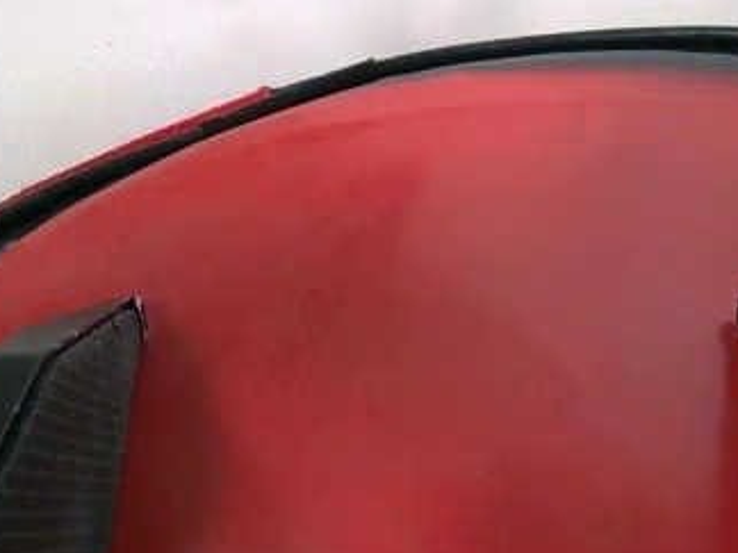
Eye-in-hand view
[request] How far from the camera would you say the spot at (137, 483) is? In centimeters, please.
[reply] 9.3cm
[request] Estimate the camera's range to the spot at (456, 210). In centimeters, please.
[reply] 11.0cm
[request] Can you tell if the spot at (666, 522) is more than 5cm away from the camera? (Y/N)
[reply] Y
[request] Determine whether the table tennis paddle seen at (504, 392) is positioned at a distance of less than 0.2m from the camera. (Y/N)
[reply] Y
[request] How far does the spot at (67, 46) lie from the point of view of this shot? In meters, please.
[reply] 0.163m
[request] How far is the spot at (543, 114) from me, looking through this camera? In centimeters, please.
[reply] 11.7cm
